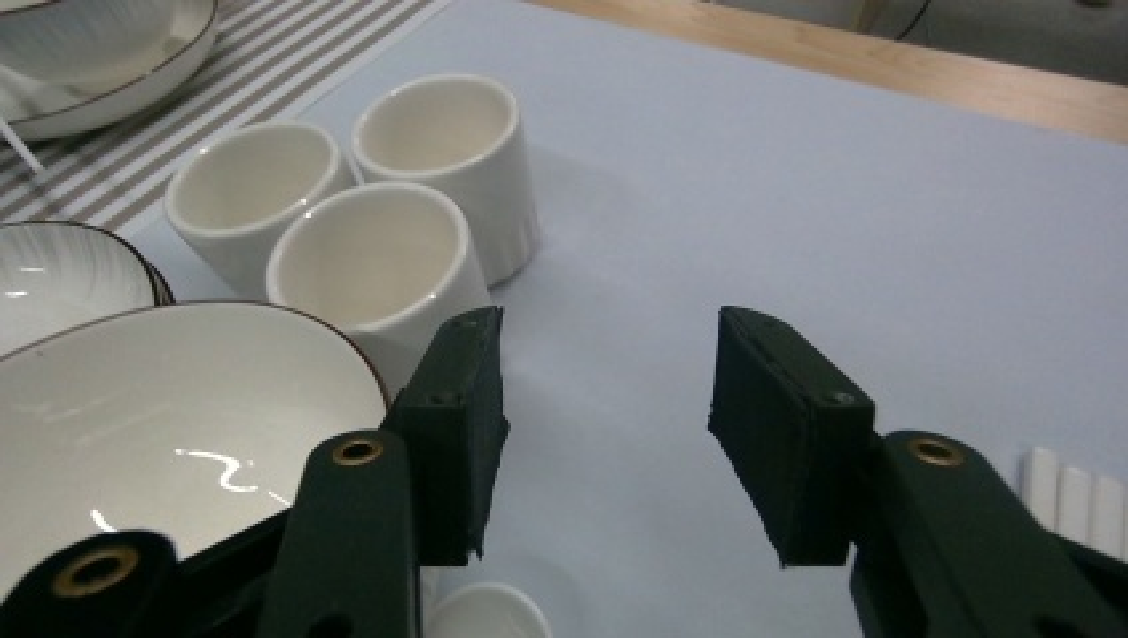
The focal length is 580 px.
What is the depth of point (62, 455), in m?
0.149
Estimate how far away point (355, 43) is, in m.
0.392
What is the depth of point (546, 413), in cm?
21.6
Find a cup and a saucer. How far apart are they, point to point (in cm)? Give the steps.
Cup: at (256, 179), depth ≈ 23.4 cm
Saucer: at (75, 112), depth ≈ 31.9 cm
Difference in the image plane ≈ 15.8 cm
Depth difference = 31.9 − 23.4 = 8.5 cm
Distance = √(difference in the image plane² + depth difference²) = √(15.8² + 8.5²) = 17.9 cm
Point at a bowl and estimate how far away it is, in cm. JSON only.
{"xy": [81, 277], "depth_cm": 24.9}
